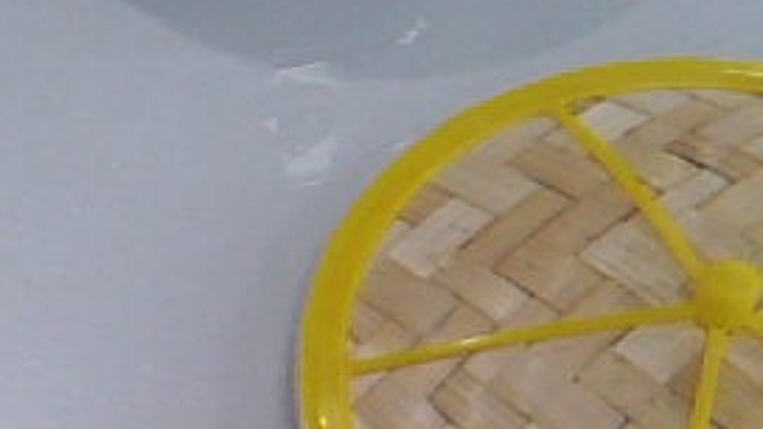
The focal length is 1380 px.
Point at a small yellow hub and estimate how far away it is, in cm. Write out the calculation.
Pixel: (727, 290)
Opposite edges: (727, 262), (727, 332)
Size in the image = 332 − 262 = 70 px
True size ≈ 1.8 cm
Depth = focal length × true size ÷ size in the image = 1380 × 1.8 ÷ 70 = 35.5 cm
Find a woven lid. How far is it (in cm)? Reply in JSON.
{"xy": [702, 374], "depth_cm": 34.9}
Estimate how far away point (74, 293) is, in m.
0.434
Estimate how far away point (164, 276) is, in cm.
43.4
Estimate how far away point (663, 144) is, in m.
0.404
